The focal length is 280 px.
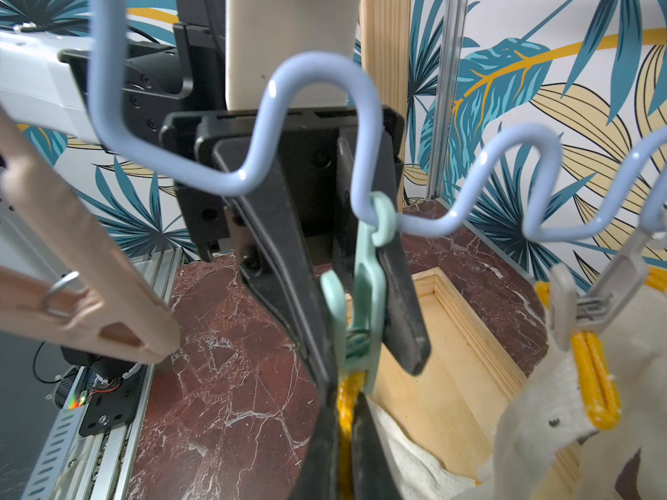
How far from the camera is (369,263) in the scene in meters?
0.08

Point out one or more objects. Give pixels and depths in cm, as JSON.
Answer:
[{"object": "yellow cuff", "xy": [347, 398], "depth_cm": 8.7}]

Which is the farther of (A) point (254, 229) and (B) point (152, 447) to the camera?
(B) point (152, 447)

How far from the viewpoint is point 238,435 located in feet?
1.33

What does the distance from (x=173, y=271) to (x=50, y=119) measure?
539 millimetres

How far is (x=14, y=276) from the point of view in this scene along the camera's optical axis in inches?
2.76

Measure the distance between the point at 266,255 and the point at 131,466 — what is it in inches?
19.01

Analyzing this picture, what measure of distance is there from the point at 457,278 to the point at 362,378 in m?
0.53

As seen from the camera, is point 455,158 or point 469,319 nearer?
point 469,319

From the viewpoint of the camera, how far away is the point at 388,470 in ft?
0.21

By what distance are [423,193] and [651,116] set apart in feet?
1.73

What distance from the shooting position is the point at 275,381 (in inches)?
17.99

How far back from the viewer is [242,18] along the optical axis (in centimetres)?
9.6

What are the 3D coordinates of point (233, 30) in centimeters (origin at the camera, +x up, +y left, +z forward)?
(7.1, 3.5, 9.8)

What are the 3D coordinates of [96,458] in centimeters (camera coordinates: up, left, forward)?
(-27.1, 33.0, 40.7)

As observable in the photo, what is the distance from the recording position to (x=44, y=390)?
48.6 centimetres

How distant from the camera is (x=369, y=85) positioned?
63 mm
